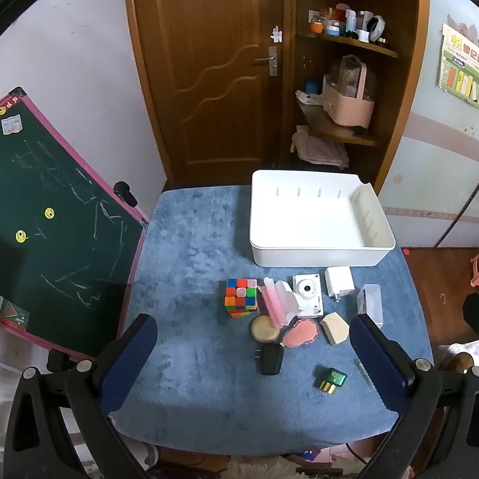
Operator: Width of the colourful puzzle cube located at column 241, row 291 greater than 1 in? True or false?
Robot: True
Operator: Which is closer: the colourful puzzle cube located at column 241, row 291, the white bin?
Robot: The colourful puzzle cube
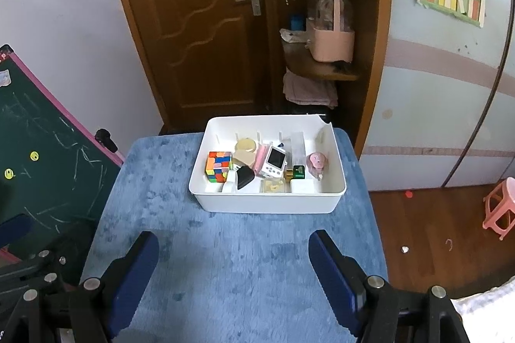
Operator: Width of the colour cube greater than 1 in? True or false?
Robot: True
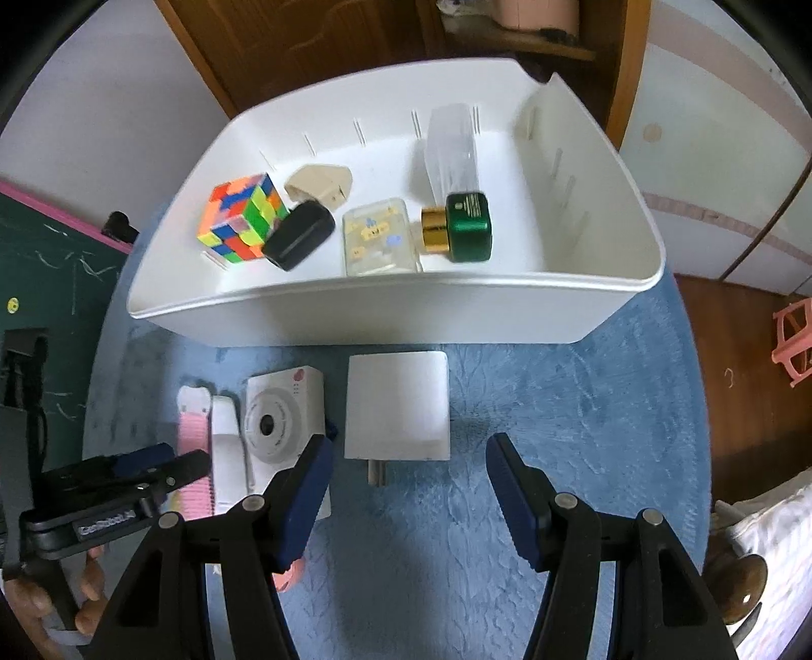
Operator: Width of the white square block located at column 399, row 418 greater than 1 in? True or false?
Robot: True
